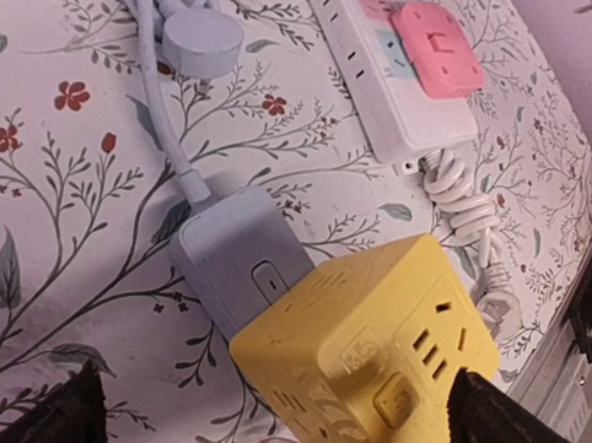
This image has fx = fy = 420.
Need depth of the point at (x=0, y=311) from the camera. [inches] Estimated at 5.2 inches.
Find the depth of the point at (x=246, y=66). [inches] Estimated at 8.4 inches.
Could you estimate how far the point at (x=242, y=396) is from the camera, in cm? 17.2 centimetres.
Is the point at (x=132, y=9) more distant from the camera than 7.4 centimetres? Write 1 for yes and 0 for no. 1
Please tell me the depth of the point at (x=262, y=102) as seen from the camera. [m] About 0.214 metres.
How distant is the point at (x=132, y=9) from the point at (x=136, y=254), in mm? I get 126 millimetres.
